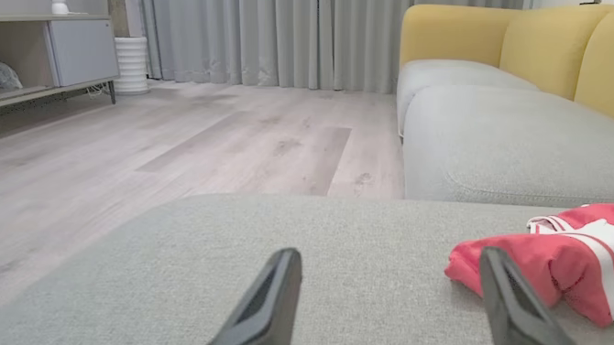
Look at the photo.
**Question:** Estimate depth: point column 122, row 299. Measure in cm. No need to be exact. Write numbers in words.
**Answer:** thirty-two centimetres

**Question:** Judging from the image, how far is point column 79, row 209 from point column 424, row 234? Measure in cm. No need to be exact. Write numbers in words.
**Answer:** one hundred thirty-one centimetres

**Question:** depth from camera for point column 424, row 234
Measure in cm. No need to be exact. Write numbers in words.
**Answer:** thirty-nine centimetres

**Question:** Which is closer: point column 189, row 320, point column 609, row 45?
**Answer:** point column 189, row 320

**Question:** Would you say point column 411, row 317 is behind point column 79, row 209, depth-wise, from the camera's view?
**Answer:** no

